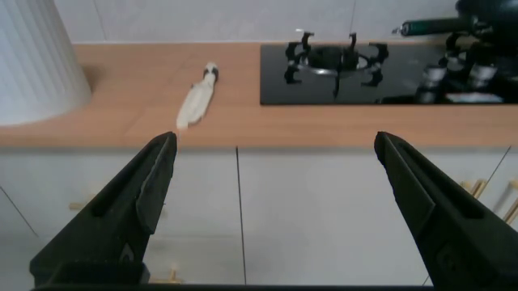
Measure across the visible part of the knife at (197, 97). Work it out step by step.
Physical span ~ 4.1 cm
Edges: (188, 92), (209, 103)
Span in the image = sqrt((209 - 188)**2 + (103 - 92)**2) = 24 px
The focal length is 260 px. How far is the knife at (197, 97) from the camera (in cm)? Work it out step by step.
Distance = focal length * physical span / span in the image = 260 * 4.1 / 24 = 44.4 cm
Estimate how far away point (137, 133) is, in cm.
37.8
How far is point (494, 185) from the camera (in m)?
0.460
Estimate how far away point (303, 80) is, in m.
0.507
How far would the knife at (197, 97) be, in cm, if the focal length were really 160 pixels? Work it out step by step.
Distance = focal length * physical span / span in the image = 160 * 4.1 / 24 = 27.3 cm
